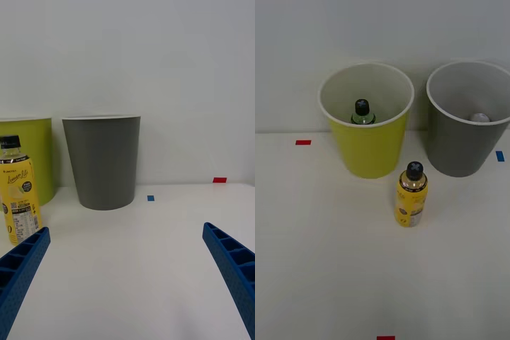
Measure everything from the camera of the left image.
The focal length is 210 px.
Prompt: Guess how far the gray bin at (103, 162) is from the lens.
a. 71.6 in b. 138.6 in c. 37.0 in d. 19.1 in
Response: d

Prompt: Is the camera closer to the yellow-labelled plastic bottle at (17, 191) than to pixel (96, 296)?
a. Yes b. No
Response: b

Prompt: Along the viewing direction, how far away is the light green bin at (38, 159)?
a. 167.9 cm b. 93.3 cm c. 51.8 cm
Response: c

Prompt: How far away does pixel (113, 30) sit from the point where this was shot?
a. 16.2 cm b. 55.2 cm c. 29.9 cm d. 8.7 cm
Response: b

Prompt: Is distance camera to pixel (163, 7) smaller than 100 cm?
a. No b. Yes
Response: b

